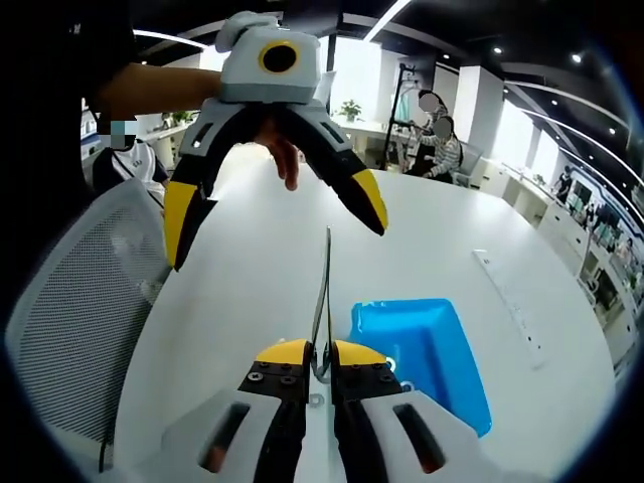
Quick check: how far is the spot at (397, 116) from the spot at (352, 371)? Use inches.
78.3 inches
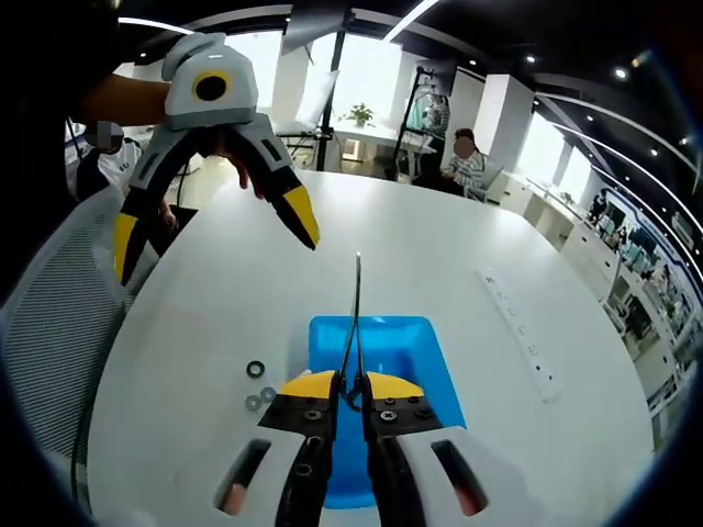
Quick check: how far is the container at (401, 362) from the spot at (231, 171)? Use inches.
129.1 inches
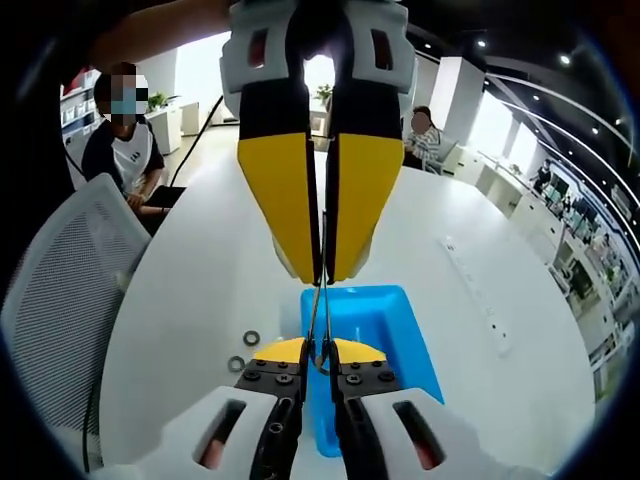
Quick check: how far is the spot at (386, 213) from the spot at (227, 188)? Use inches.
14.4 inches
